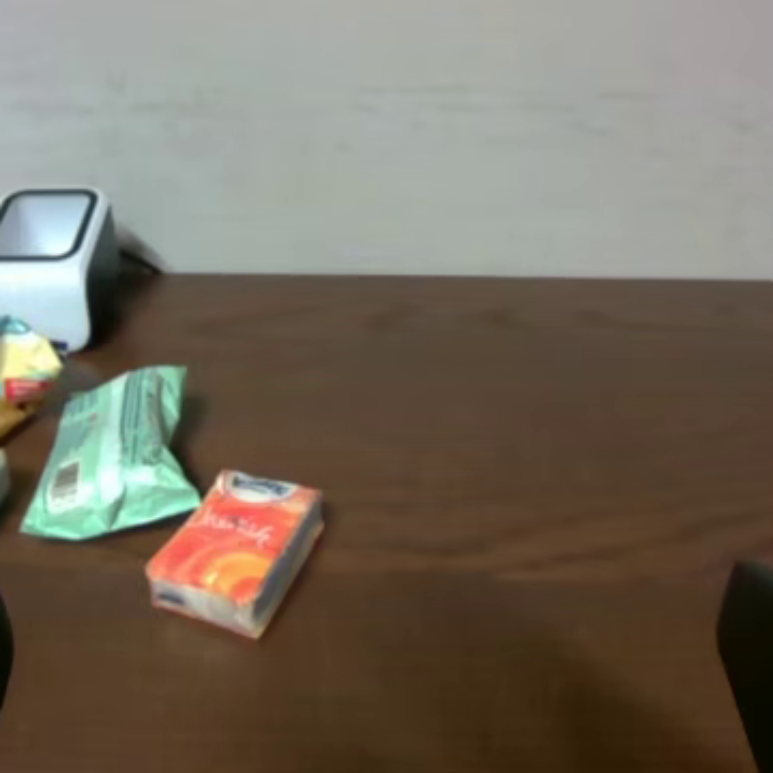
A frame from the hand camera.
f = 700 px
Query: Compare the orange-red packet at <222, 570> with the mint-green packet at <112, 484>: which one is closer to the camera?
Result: the orange-red packet
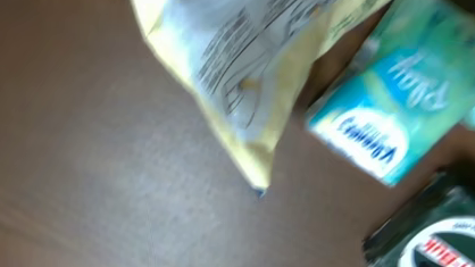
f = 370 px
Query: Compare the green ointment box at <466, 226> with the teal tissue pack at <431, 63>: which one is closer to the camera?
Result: the teal tissue pack
